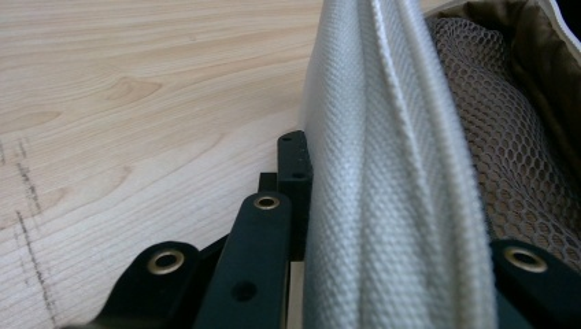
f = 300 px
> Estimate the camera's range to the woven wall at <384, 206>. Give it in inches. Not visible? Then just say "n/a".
2.7 in
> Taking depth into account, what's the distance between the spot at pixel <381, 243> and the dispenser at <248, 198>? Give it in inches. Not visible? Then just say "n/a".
n/a
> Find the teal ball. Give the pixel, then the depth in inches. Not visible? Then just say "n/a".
n/a
